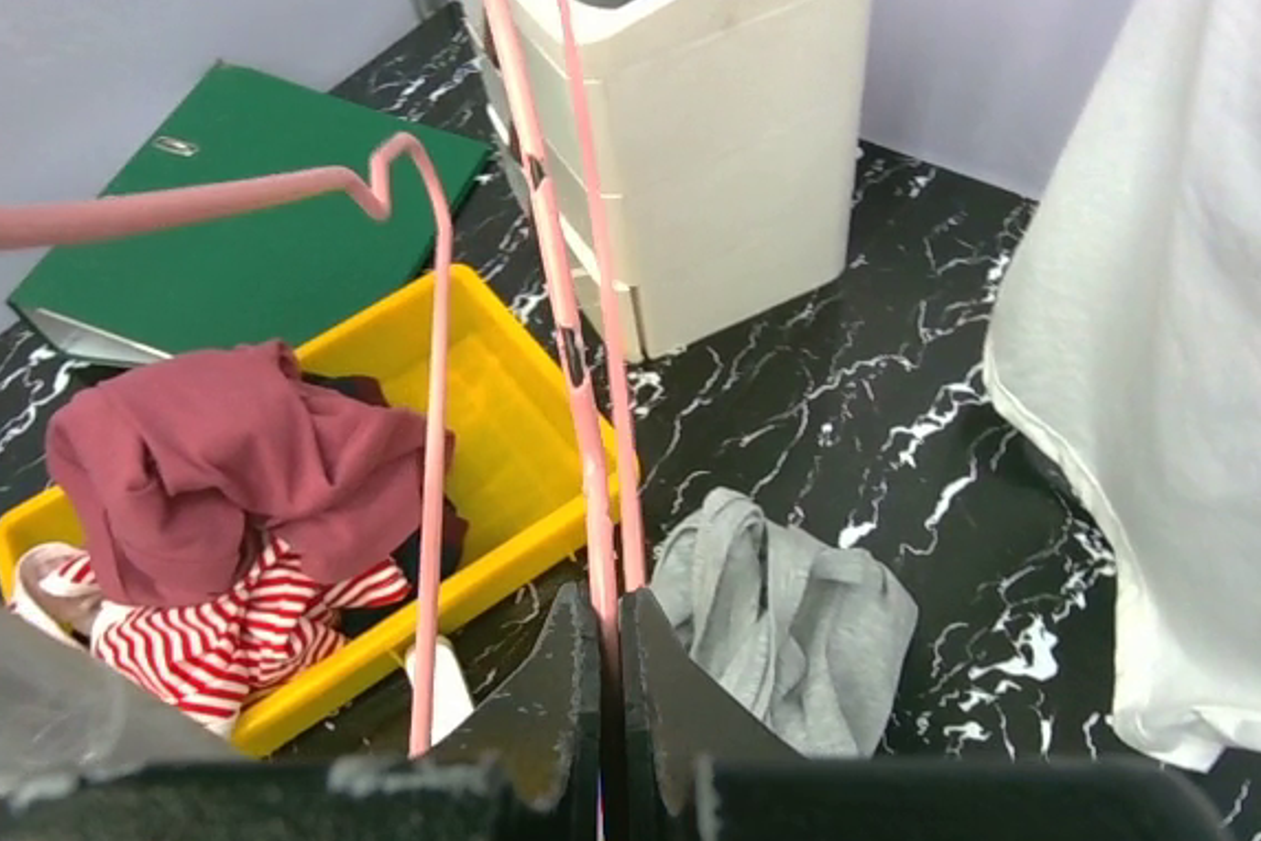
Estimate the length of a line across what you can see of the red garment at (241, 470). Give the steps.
True span ≈ 18.7 cm
Opposite edges: (71, 498), (423, 441)
Span in pixels = √((423 - 71)² + (498 - 441)²) = 357 px
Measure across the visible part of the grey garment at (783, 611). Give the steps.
True span ≈ 14.5 cm
Opposite edges: (682, 525), (890, 701)
Span in pixels = √((890 - 682)² + (701 - 525)²) = 272 px
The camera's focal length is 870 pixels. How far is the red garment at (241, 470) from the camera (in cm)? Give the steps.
Distance = focal length · true span / span in pixels = 870 · 18.7 / 357 = 45.6 cm
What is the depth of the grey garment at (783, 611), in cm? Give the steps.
Distance = focal length · true span / span in pixels = 870 · 14.5 / 272 = 46.4 cm
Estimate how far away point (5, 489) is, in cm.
66.7
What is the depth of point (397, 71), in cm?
90.4
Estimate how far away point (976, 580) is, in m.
0.52
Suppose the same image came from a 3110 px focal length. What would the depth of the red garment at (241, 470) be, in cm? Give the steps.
Distance = focal length · true span / span in pixels = 3110 · 18.7 / 357 = 162.9 cm
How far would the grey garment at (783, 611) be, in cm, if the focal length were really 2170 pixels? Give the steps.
Distance = focal length · true span / span in pixels = 2170 · 14.5 / 272 = 115.7 cm
